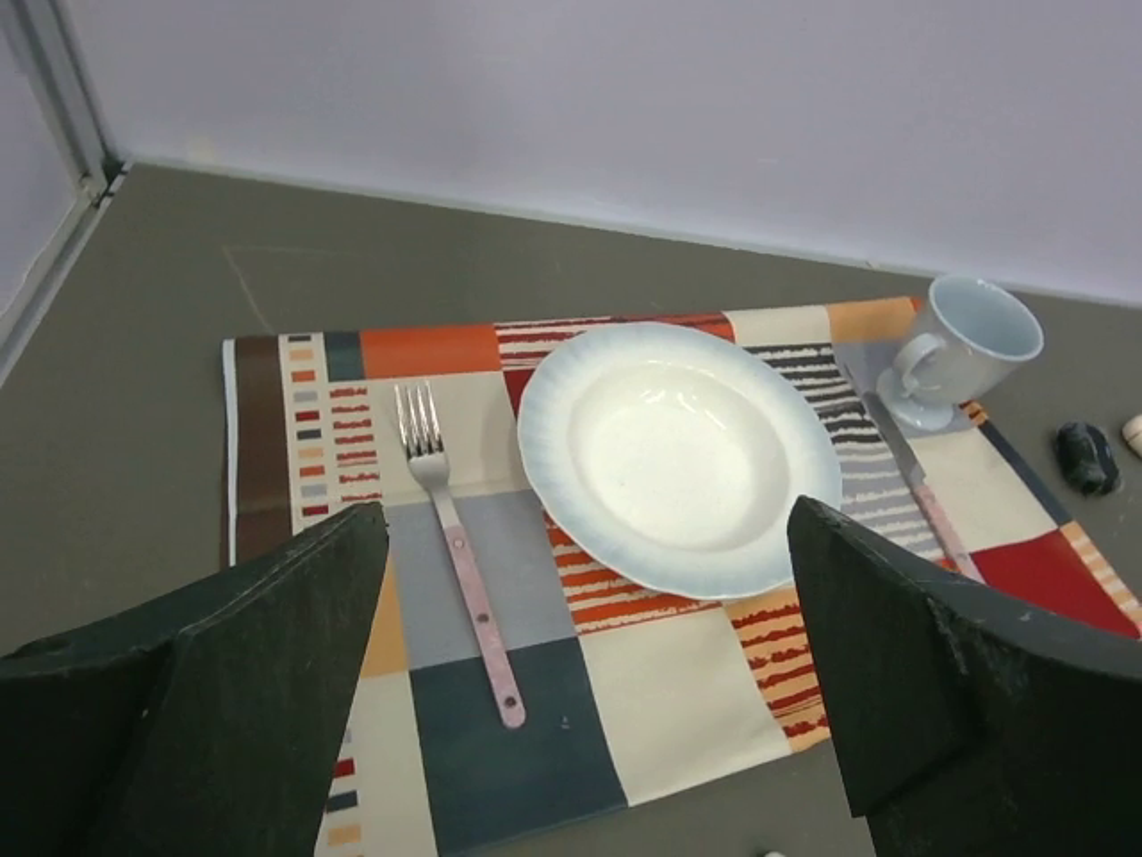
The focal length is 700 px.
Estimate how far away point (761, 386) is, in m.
0.486
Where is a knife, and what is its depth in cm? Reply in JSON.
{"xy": [905, 459], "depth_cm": 51.9}
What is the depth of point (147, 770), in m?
0.072
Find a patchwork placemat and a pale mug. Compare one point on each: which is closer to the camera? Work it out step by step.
Patchwork placemat: pixel (661, 695), depth ≈ 37.4 cm
Pale mug: pixel (973, 331), depth ≈ 51.7 cm
Compare the depths: 37.4 < 51.7
Closer to the camera: patchwork placemat
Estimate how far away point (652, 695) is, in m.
0.373
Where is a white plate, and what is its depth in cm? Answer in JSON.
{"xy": [671, 450], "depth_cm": 46.4}
